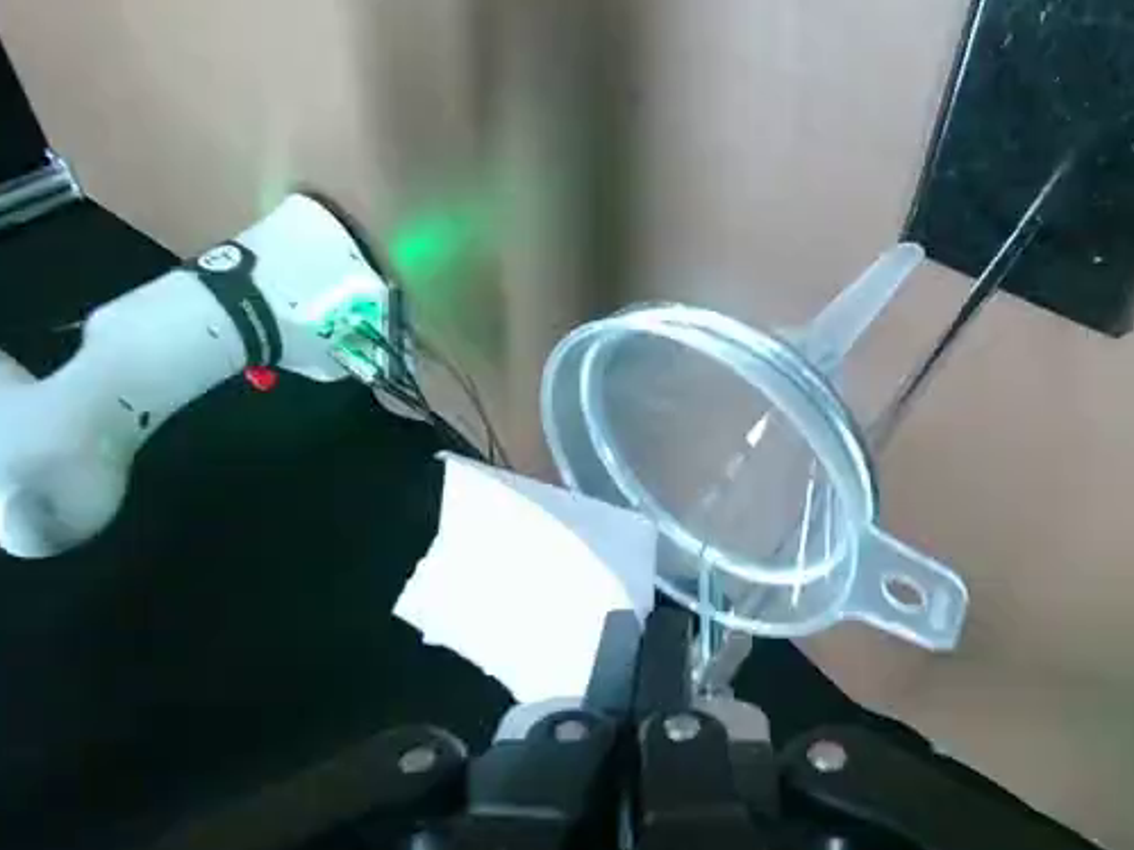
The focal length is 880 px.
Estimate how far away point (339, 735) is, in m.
0.792
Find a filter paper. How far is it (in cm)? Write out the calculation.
Location: (519, 569)
Endpoints: (500, 681), (558, 487)
Apparent span = sqrt((558 - 500)**2 + (681 - 487)**2) = 202 px
True span ~ 4.0 cm
Distance from the camera = focal length * true span / apparent span = 880 * 4.0 / 202 = 17.4 cm
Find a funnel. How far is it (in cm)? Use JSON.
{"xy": [698, 453], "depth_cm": 23.5}
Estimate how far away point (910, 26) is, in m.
0.462
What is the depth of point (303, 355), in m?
0.878
